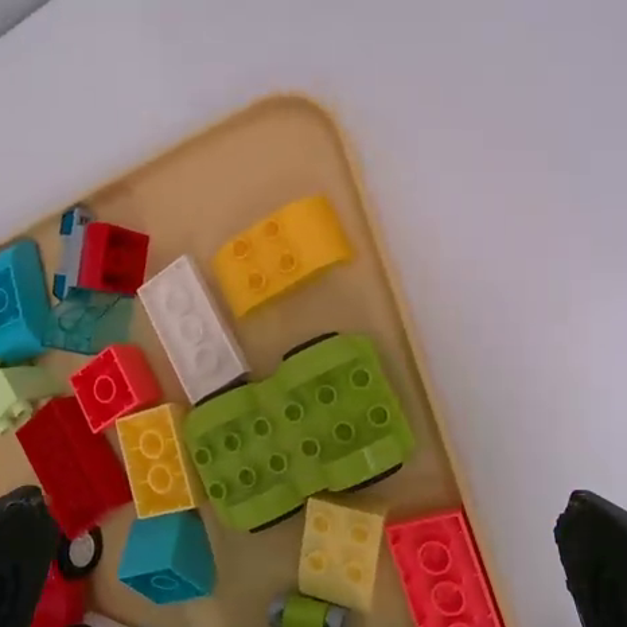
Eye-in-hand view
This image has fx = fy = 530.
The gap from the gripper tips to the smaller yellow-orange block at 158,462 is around 16.4 centimeters.
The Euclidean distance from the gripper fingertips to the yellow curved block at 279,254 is 14.5 centimeters.
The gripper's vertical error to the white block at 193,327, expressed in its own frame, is 3.6 centimeters down.
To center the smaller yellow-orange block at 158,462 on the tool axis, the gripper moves 6.7 centimeters left and 9.0 centimeters down.
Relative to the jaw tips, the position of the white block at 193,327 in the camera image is higher.
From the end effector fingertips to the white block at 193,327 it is 16.4 centimeters.
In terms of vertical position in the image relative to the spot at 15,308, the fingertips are further down.
